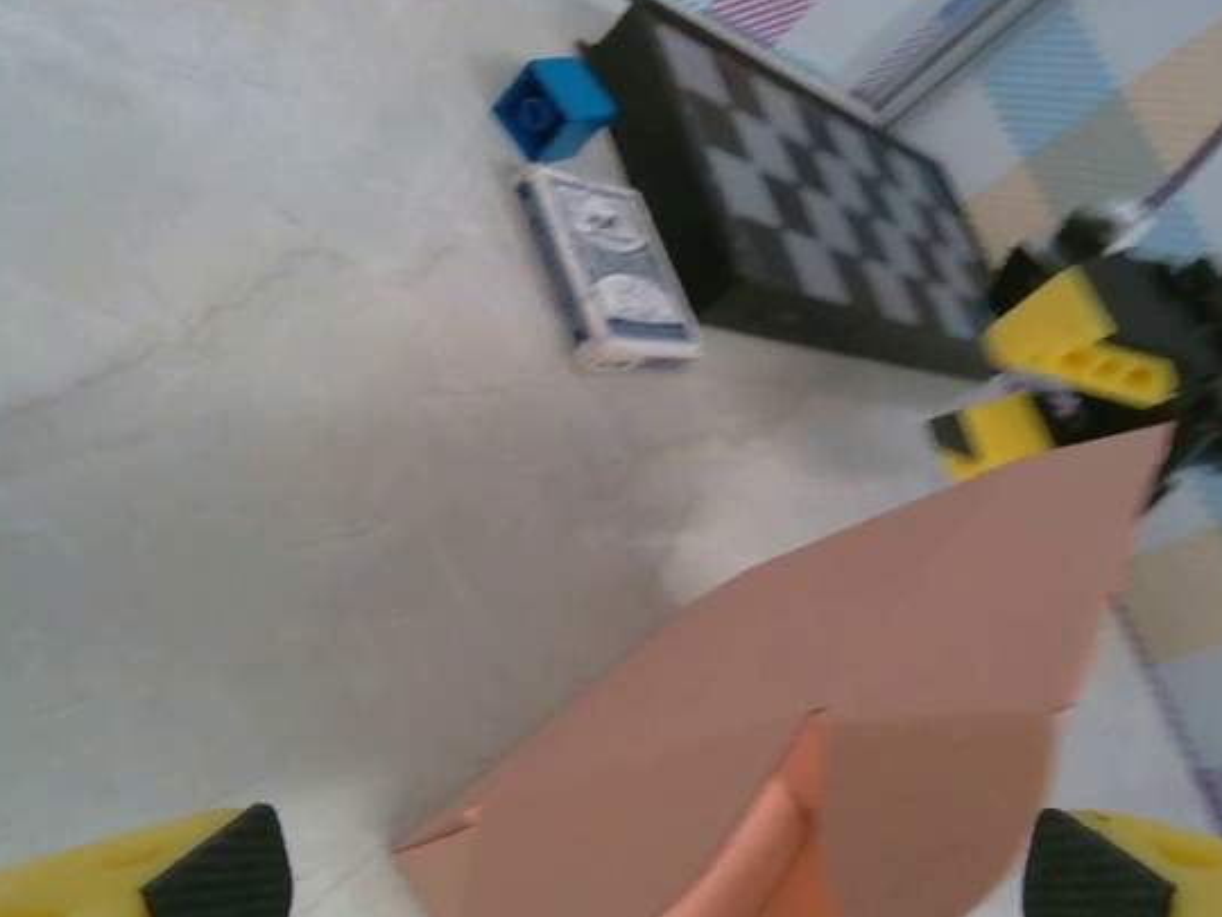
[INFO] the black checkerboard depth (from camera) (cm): 51.2
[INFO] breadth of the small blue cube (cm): 4.8
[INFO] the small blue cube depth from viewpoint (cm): 39.2
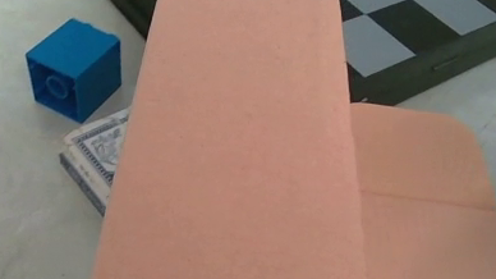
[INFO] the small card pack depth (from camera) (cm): 23.3
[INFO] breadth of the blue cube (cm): 5.3
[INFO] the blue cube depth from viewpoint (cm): 24.6
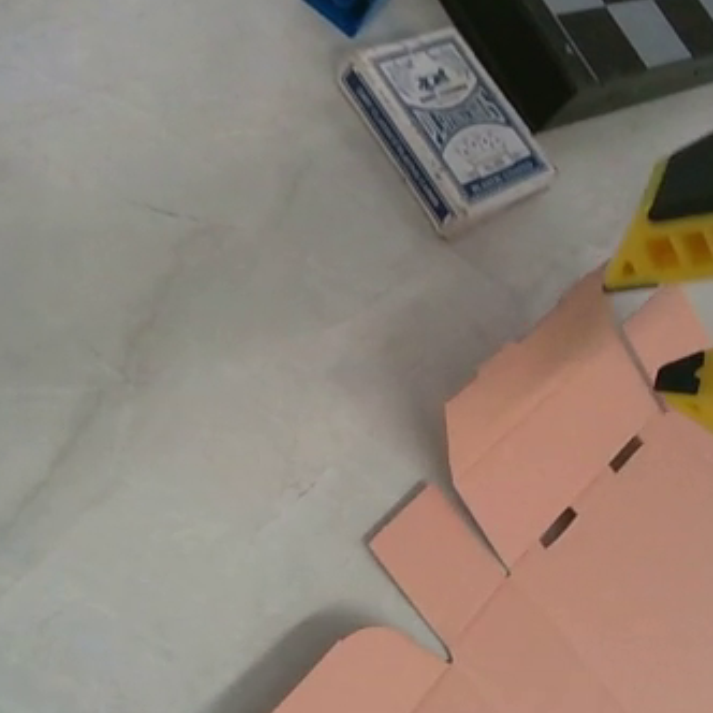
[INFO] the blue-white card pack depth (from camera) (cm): 37.1
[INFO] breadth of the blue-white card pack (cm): 9.0
